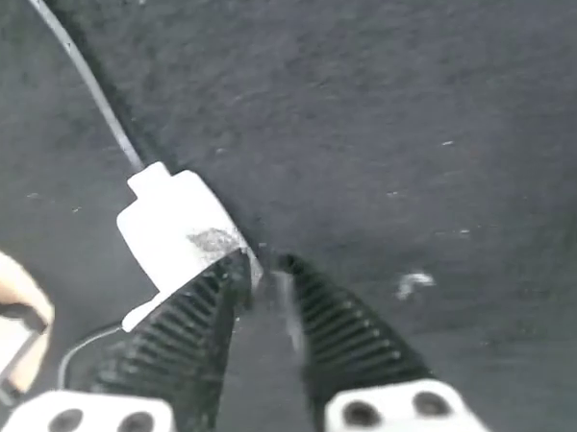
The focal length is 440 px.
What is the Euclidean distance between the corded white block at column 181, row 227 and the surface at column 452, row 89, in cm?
9.6 cm

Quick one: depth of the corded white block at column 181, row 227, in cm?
14.8 cm

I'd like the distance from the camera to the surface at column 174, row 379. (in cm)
8.5 cm

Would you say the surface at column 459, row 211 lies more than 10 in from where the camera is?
No

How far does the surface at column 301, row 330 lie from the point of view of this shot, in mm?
101 mm

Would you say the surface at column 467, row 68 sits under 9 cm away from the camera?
No

